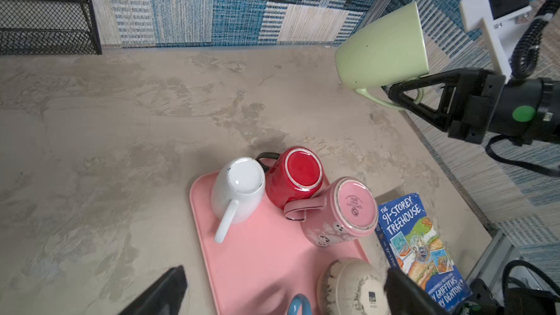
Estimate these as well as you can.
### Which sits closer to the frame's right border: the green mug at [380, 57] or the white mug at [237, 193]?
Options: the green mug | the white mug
the green mug

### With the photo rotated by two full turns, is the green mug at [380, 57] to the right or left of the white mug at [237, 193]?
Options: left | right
right

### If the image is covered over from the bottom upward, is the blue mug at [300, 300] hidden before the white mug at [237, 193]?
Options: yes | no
yes

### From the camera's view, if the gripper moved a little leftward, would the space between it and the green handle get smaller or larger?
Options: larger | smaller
larger

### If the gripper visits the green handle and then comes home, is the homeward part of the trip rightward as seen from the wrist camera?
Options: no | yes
no

